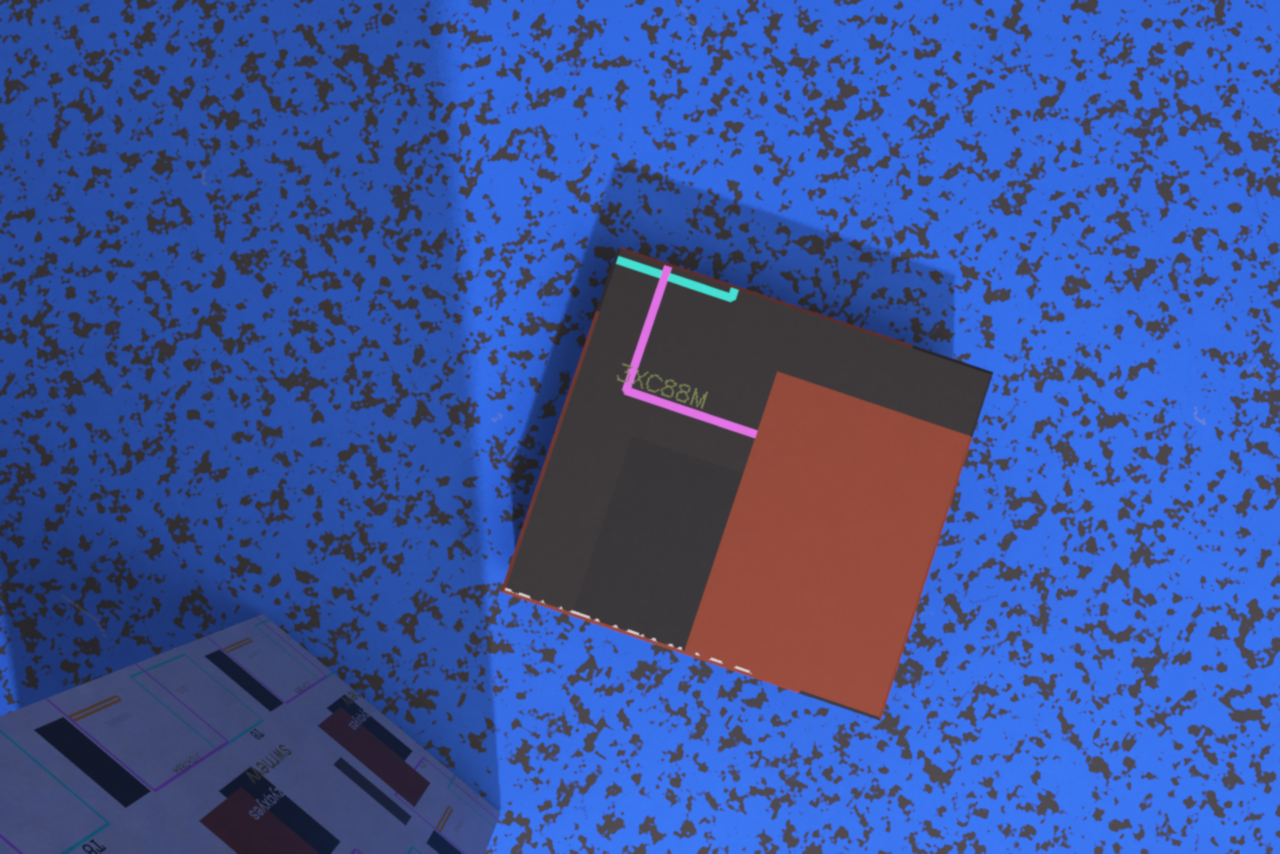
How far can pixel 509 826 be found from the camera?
230mm

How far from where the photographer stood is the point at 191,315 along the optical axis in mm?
235

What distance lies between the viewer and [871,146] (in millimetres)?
237

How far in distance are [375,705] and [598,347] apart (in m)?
0.097

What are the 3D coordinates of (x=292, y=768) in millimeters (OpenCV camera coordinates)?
(-61, 60, 180)

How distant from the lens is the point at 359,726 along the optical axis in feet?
0.708

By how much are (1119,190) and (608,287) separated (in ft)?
0.404

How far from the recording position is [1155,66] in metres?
0.238

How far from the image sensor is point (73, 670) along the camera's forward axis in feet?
0.760

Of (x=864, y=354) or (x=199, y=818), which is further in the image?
(x=864, y=354)

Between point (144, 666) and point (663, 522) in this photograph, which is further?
point (663, 522)

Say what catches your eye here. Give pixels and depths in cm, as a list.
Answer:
- box (748,483): 20.6 cm

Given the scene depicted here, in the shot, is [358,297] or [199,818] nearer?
[199,818]

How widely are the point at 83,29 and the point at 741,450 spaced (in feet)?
0.592

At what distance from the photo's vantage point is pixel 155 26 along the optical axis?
0.780ft

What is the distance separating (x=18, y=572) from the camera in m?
0.233

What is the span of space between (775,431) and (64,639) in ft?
0.545

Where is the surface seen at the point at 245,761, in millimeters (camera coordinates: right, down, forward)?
(-66, 56, 171)
